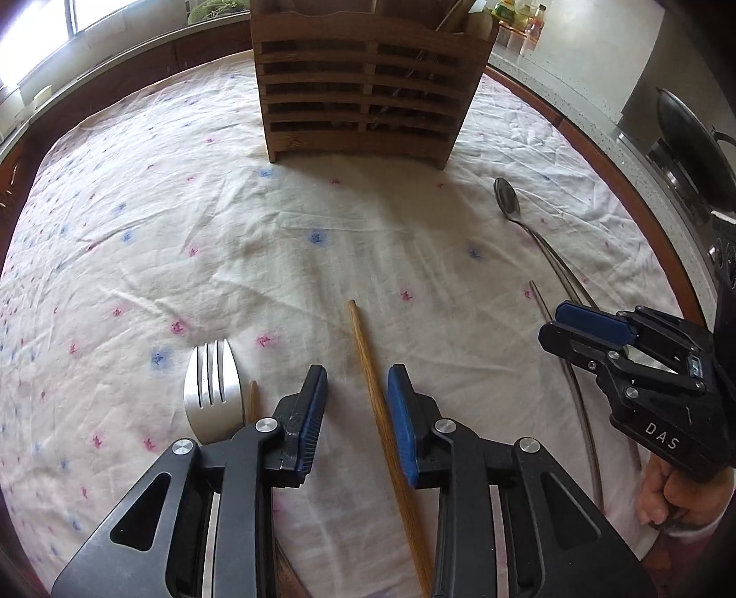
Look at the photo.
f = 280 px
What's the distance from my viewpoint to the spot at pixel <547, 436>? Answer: Approximately 12.0 centimeters
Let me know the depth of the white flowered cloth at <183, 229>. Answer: Approximately 15.6 centimeters
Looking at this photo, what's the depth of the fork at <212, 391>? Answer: Approximately 11.0 centimeters
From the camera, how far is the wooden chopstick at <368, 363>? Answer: Approximately 13.2 centimeters
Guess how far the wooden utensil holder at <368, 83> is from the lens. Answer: Approximately 14.1 centimeters
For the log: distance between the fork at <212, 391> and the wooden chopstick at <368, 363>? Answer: Approximately 7.3 centimeters
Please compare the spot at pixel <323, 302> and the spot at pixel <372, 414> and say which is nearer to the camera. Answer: The spot at pixel <372, 414>
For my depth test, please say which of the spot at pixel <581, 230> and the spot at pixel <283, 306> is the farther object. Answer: The spot at pixel <581, 230>
